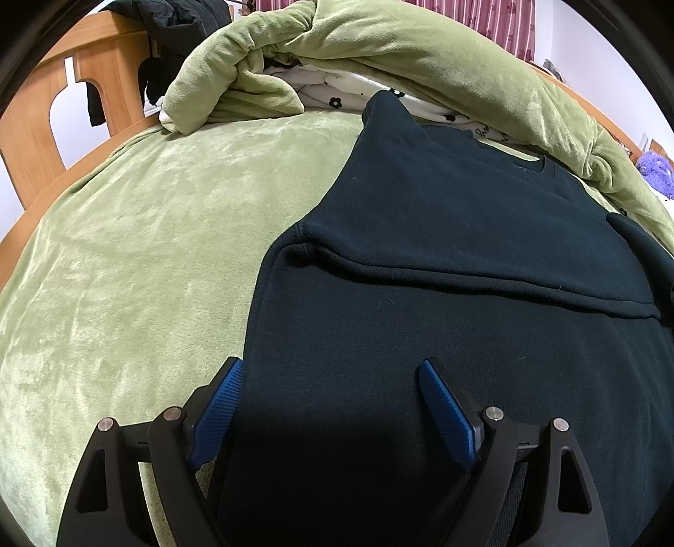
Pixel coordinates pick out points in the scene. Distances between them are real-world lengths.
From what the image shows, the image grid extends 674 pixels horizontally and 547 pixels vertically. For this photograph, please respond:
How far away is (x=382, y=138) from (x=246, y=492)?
0.271m

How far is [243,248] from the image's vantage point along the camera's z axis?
6.12 inches

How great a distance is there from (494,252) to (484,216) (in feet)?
0.144

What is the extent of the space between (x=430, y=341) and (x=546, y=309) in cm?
9.0

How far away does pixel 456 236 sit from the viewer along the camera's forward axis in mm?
153

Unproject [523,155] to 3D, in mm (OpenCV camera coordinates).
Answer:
(339, -246, 318)

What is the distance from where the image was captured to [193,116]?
0.325m

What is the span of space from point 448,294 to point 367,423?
79 mm

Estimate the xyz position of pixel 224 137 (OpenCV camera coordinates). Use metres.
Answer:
(-0.163, -0.234, 0.315)

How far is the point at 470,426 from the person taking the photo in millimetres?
64

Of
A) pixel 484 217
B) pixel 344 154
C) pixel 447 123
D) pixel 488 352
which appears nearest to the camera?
pixel 488 352

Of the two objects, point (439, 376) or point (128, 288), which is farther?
point (128, 288)

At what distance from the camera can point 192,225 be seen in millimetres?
174

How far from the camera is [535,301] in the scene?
126 millimetres

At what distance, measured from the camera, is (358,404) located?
0.099 m

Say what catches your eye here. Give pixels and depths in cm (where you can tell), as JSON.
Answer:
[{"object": "sweatshirt", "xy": [464, 236], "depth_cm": 15.4}, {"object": "rolled green quilt", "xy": [379, 46]}, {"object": "green plush bed", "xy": [139, 236], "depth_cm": 17.3}]

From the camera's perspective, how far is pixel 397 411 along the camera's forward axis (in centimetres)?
9.6
